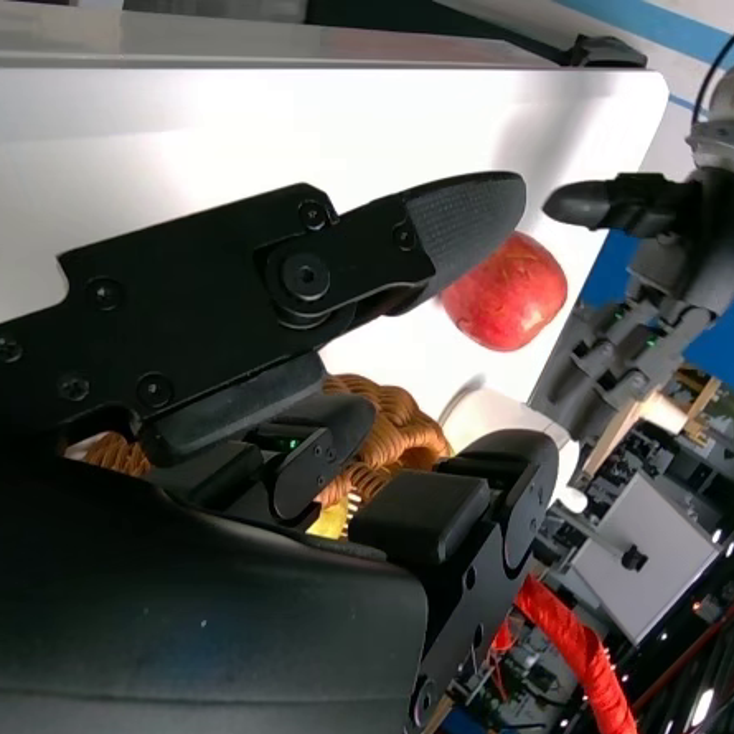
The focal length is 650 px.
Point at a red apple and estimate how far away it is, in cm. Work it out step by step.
Pixel: (508, 297)
Opposite edges: (466, 332), (554, 261)
Span in pixels = √((554 − 466)² + (332 − 261)²) = 113 px
Real span ≈ 7.1 cm
Depth = focal length × real span ÷ span in pixels = 650 × 7.1 ÷ 113 = 40.8 cm
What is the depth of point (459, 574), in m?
0.114
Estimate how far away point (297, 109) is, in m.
0.227
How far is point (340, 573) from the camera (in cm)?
7.6
